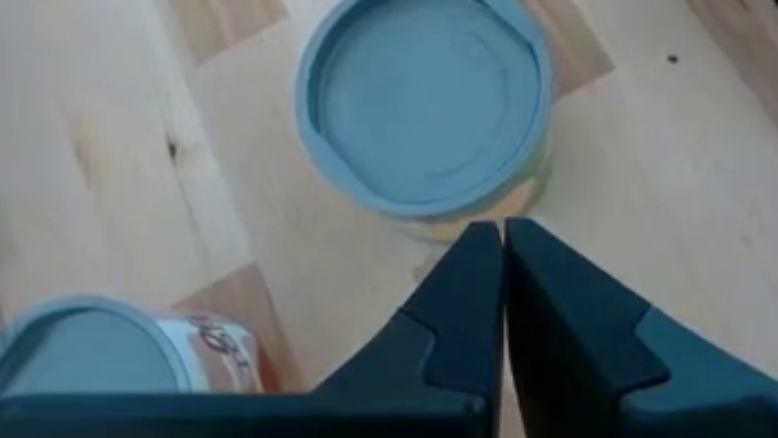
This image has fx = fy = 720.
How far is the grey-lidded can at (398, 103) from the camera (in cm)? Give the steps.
Physical size: about 6.2 cm
Opposite edges: (297, 103), (549, 103)
Apparent size = 549 - 297 = 252 px
Depth = focal length * physical size / apparent size = 720 * 6.2 / 252 = 17.7 cm
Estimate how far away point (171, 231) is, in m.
0.238
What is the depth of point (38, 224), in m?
0.247
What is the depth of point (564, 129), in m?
0.225
